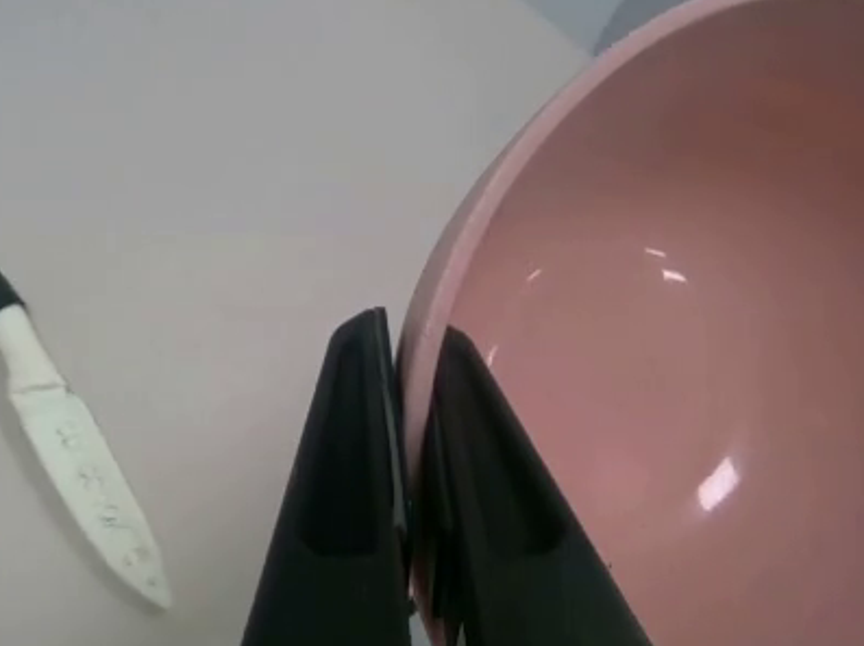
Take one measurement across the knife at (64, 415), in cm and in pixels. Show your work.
True size ≈ 2.6 cm
Opposite edges: (27, 435), (85, 405)
Apparent size = √((85 - 27)² + (435 - 405)²) = 65 px
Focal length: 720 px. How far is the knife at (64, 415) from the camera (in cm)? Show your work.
Distance from the camera = focal length · true size / apparent size = 720 · 2.6 / 65 = 28.8 cm
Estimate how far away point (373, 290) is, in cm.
43.6
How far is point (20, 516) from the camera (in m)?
0.283
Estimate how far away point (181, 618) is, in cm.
28.0
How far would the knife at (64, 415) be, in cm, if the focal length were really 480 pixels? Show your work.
Distance from the camera = focal length · true size / apparent size = 480 · 2.6 / 65 = 19.2 cm
